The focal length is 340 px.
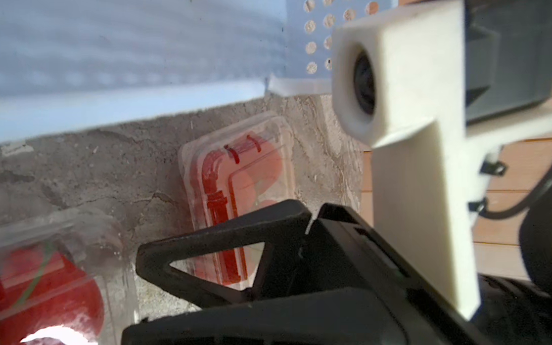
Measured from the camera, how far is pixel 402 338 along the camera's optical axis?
102 millimetres

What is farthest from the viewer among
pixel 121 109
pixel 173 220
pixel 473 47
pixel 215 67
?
pixel 215 67

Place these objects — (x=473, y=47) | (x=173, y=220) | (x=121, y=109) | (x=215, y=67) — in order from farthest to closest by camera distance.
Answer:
(x=215, y=67) > (x=173, y=220) > (x=121, y=109) > (x=473, y=47)

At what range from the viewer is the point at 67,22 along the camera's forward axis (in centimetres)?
13.6

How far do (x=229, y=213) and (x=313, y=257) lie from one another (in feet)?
0.169

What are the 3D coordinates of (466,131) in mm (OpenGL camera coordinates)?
(47, 9, -107)

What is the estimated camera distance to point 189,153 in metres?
0.185

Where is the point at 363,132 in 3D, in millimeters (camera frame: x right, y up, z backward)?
(24, 10, -113)

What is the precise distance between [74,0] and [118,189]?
3.12 inches

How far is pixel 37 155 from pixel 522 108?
0.157 meters

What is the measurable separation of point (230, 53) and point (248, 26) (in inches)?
1.28

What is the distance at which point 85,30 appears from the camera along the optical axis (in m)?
0.144

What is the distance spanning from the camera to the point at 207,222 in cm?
17.7

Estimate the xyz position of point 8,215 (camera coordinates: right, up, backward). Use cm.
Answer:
(-10.2, -1.4, -10.9)

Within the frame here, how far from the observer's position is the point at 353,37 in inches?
4.32

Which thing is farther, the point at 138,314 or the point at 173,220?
the point at 173,220

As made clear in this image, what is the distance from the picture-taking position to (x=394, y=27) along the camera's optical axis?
0.325 ft

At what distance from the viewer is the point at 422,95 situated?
103mm

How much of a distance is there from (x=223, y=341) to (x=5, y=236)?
9.0 cm

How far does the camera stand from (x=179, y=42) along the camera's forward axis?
20.0cm

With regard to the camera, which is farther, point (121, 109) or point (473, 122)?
point (121, 109)

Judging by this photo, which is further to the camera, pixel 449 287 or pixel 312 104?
pixel 312 104

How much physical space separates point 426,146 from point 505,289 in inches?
3.05
